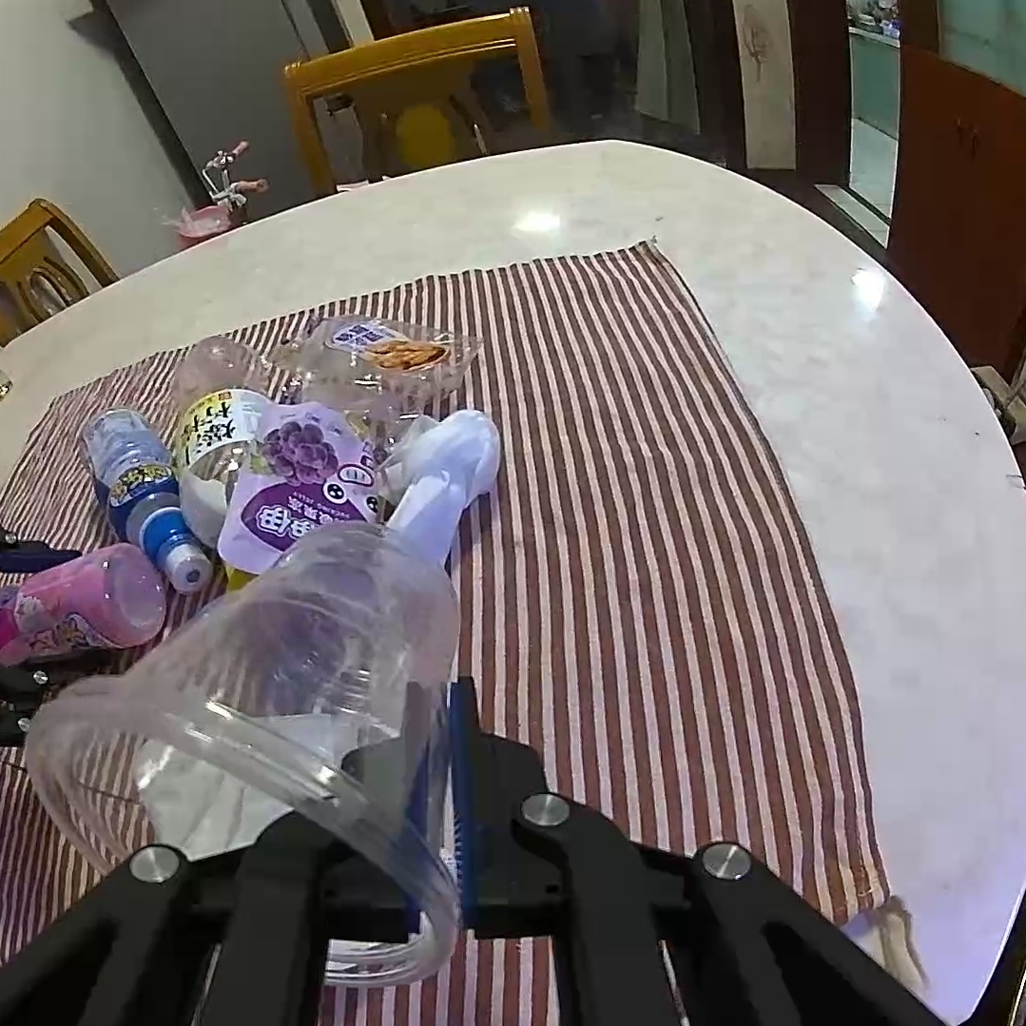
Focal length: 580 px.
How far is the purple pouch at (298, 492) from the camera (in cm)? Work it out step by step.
Actual size ≈ 6.3 cm
Edge pixels: (238, 473), (372, 516)
Size in pixels = √((372 − 238)² + (516 − 473)²) = 141 px
Distance from the camera = focal length × actual size / size in pixels = 580 × 6.3 / 141 = 25.9 cm
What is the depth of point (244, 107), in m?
1.376
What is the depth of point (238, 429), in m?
0.273
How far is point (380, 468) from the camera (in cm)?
27.9
